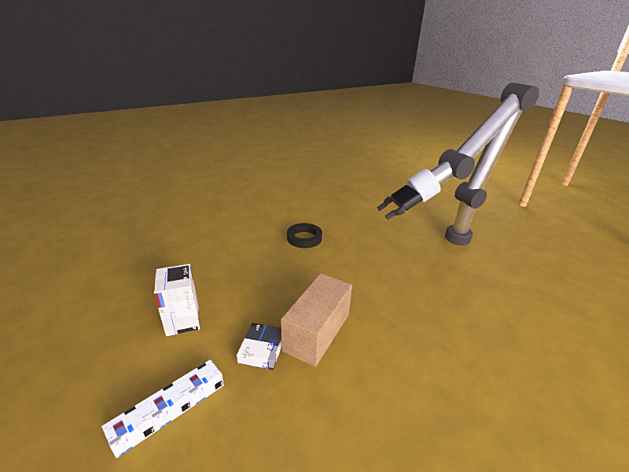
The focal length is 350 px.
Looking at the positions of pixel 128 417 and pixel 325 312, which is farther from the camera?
pixel 325 312

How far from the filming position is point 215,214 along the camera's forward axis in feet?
3.983

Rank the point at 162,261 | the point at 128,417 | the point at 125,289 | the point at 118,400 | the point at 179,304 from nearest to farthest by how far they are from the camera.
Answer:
the point at 128,417 → the point at 118,400 → the point at 179,304 → the point at 125,289 → the point at 162,261

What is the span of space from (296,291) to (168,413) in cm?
39.5

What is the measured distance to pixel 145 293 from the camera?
0.862 m

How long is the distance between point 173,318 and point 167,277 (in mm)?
89

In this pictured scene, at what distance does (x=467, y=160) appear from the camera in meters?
0.861

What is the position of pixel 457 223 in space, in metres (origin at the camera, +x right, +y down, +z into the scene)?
(0.445, -0.040, 1.081)

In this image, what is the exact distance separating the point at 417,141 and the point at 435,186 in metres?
1.267

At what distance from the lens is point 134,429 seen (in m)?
0.543

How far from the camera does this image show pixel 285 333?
690 mm

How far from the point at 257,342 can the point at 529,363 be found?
1.851 feet

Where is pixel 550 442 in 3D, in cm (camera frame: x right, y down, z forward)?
(39.8, 34.7, 58.4)

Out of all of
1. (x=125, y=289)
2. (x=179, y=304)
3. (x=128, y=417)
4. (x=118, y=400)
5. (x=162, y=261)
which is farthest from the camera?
(x=162, y=261)

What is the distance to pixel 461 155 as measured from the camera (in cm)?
86.7

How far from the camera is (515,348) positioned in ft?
2.468

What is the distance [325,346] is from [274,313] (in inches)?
6.35

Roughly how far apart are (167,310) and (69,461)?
0.901 ft

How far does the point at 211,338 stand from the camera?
74.7cm

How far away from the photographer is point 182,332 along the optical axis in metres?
0.756

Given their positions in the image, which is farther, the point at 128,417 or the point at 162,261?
the point at 162,261

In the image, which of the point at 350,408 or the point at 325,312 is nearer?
the point at 350,408

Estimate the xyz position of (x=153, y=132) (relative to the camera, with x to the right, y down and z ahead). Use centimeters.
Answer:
(-93.7, -60.2, 201.9)
